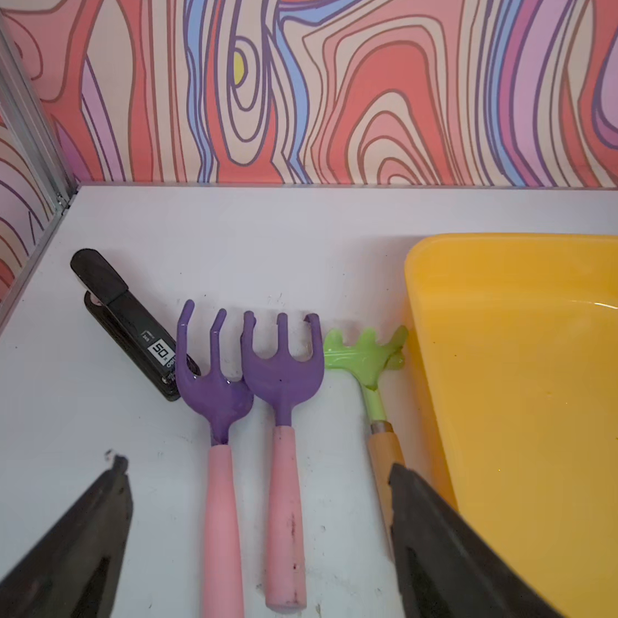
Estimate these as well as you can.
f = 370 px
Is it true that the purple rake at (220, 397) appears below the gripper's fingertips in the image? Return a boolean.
False.
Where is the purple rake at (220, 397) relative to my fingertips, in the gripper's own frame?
It's 28 mm to the left, 121 mm down and 160 mm forward in the gripper's frame.
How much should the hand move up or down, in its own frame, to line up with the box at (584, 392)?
For the arm to point straight at the box at (584, 392), its up/down shift in gripper coordinates is 128 mm down.
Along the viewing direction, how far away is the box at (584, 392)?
I'd say 308 mm.
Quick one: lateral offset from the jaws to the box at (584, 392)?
My estimate is 274 mm to the right.
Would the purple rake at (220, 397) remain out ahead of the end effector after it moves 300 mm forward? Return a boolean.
False
